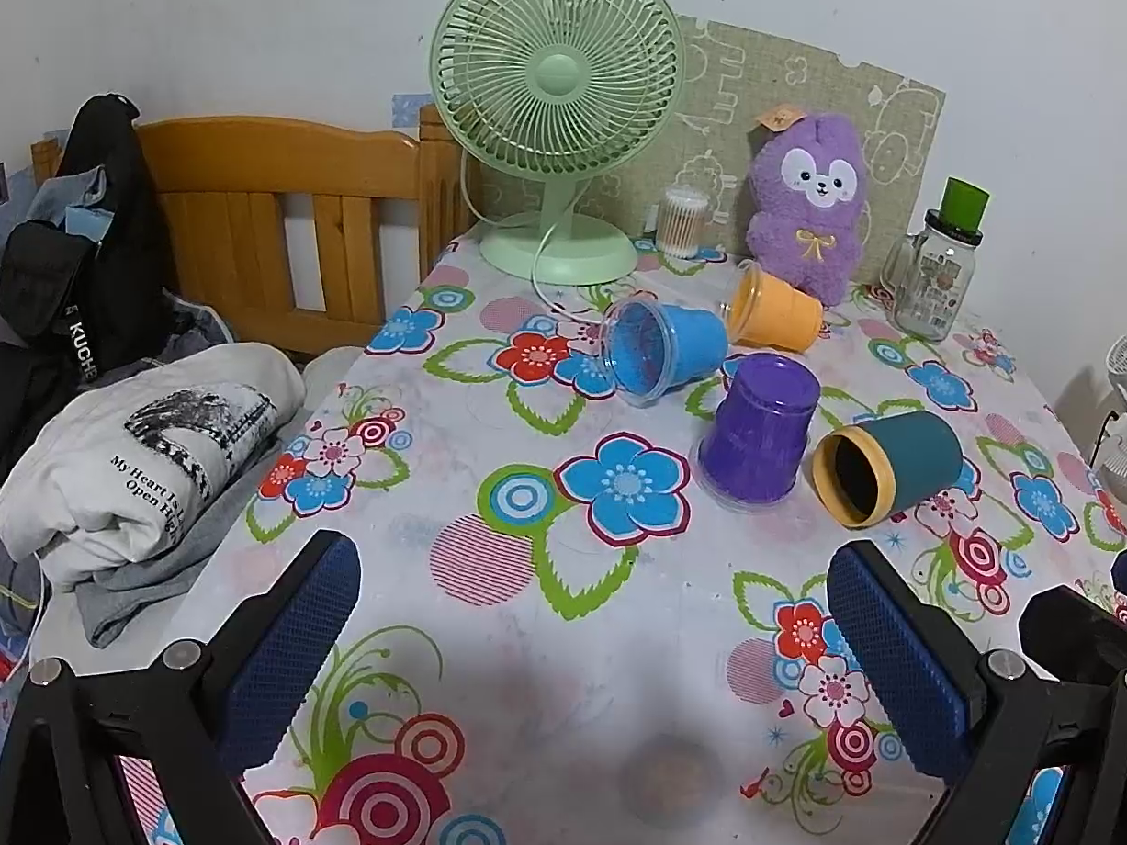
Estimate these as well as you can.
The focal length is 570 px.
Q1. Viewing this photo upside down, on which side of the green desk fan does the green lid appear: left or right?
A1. Left

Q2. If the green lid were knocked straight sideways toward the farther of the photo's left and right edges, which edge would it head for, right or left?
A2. Left

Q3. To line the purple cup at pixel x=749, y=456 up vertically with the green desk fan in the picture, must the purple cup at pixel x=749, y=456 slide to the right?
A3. No

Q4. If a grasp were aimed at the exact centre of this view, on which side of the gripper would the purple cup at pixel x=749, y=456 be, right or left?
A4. Right

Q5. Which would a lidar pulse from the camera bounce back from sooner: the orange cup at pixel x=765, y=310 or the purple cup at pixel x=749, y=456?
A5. The purple cup

